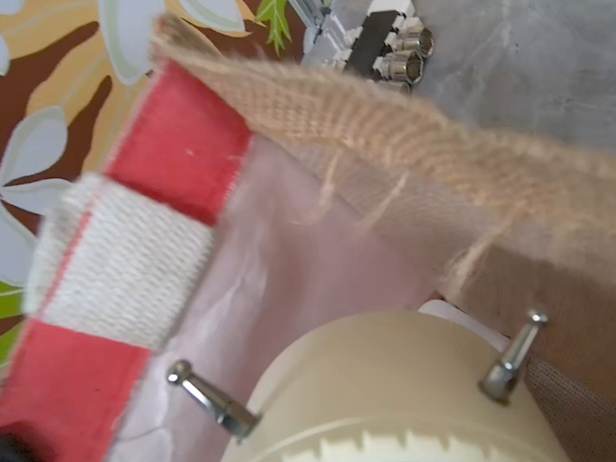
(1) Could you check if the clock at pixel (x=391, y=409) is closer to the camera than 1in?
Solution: no
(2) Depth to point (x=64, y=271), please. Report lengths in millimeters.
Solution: 107mm
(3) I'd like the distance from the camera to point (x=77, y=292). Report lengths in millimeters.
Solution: 109mm
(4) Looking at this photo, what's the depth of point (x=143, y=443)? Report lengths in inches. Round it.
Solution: 5in
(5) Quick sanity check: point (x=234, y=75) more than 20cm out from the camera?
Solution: no
